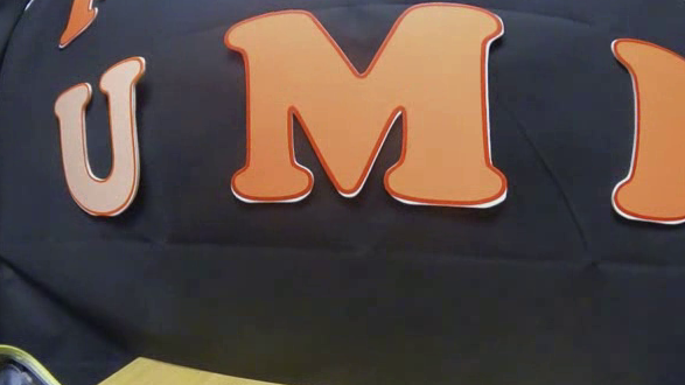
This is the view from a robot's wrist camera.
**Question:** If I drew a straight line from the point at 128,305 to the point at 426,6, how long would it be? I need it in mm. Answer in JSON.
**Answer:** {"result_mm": 752}

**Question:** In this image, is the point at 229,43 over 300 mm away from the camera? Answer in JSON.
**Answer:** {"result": true}

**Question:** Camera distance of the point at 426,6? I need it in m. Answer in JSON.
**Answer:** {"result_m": 0.430}

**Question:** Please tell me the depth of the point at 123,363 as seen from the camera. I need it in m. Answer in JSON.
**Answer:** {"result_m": 0.653}

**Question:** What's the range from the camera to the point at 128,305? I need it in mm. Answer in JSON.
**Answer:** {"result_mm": 612}

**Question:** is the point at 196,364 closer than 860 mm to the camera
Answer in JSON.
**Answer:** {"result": true}

